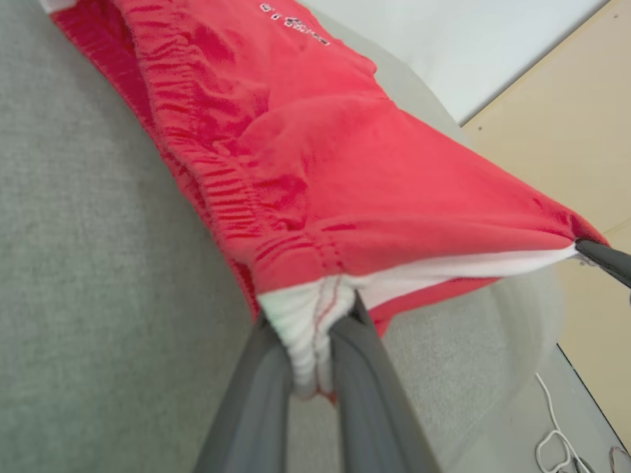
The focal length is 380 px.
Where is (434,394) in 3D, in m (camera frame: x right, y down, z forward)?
(0.056, 0.075, 0.192)

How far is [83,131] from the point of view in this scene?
13.4cm

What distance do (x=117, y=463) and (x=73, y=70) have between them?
5.49 inches

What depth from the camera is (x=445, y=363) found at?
20.9cm

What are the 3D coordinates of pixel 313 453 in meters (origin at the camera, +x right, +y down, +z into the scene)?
(-0.001, 0.078, 0.145)

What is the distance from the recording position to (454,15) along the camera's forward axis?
34.92 inches

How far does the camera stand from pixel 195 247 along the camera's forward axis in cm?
14.1

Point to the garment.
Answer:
(303, 142)

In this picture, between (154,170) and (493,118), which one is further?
(493,118)

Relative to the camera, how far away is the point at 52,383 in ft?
0.323

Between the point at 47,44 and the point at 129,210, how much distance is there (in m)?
0.080

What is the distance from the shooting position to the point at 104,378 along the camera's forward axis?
0.349 feet

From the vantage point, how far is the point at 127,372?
0.365 feet

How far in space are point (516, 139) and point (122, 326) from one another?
1585 millimetres

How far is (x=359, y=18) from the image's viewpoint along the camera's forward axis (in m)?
0.776

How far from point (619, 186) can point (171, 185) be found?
1514mm

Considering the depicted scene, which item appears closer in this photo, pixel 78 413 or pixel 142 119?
pixel 78 413

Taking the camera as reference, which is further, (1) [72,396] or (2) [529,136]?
(2) [529,136]
